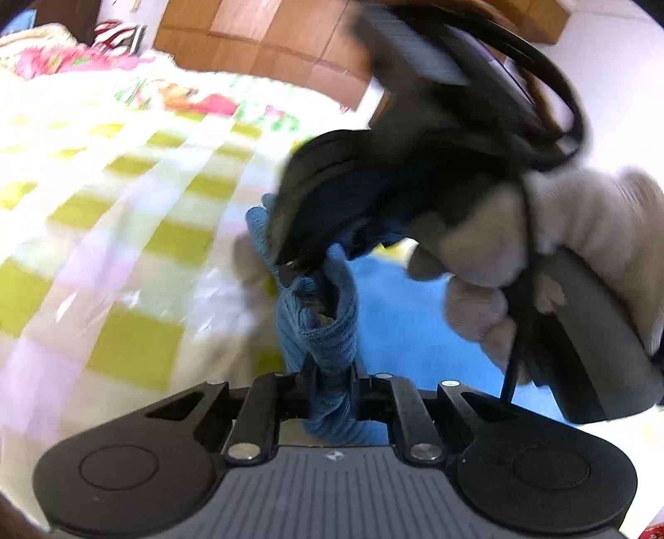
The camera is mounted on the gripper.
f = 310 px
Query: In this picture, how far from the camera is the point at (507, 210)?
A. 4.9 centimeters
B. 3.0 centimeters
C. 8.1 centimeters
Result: C
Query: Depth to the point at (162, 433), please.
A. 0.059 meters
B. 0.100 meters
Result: A
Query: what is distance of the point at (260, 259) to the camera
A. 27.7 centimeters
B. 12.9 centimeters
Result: A
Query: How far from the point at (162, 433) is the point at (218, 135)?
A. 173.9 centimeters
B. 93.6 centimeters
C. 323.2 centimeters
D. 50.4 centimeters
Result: D
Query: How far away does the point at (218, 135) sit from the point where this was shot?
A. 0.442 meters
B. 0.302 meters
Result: A
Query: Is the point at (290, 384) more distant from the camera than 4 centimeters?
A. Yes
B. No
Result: A
